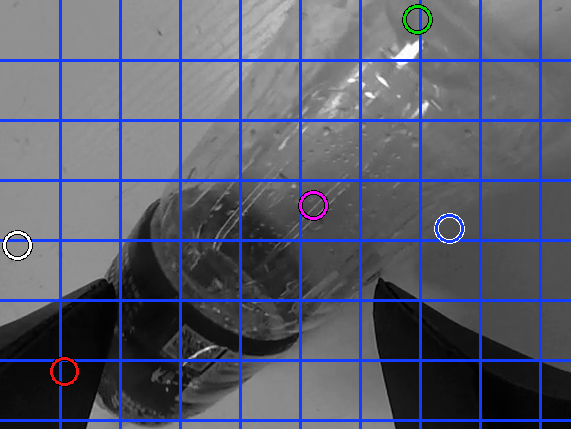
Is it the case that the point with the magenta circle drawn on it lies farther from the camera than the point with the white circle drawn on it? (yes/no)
No.

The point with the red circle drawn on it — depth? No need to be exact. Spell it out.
Eleven centimetres.

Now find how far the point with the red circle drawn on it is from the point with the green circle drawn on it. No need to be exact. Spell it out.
Thirteen centimetres.

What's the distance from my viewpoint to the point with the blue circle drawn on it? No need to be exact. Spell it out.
Sixteen centimetres.

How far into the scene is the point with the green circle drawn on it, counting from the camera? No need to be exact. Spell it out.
Fourteen centimetres.

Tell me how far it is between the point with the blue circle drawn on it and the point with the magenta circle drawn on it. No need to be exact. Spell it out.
Four centimetres.

